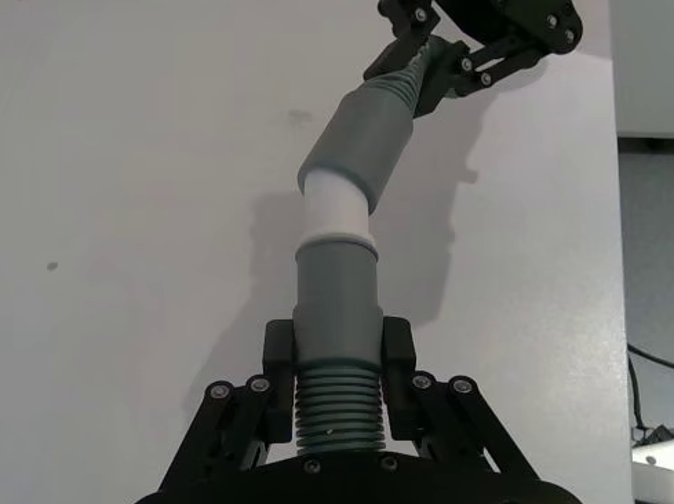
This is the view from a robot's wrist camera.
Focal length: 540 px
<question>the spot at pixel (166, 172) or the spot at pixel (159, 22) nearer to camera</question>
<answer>spot at pixel (166, 172)</answer>
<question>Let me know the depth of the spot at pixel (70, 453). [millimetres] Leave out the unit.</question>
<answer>259</answer>
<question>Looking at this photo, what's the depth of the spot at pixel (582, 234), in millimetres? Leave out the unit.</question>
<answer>364</answer>
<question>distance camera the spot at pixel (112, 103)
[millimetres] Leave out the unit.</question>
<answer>401</answer>
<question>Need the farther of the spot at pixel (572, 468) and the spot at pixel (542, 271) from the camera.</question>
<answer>spot at pixel (542, 271)</answer>
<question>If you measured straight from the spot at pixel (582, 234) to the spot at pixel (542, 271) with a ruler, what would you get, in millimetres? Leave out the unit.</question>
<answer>48</answer>
